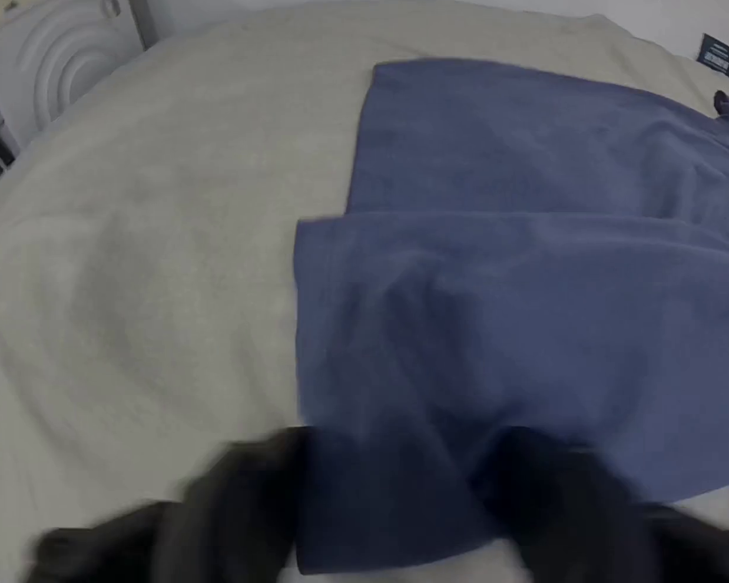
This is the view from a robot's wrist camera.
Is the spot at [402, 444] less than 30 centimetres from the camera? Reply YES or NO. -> YES.
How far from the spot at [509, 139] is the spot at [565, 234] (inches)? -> ~3.2 inches.
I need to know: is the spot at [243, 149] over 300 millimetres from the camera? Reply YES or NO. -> NO.
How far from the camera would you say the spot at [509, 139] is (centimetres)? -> ~19.8 centimetres.
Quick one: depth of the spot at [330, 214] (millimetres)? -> ~174 millimetres.
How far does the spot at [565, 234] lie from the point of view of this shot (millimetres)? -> ~165 millimetres.
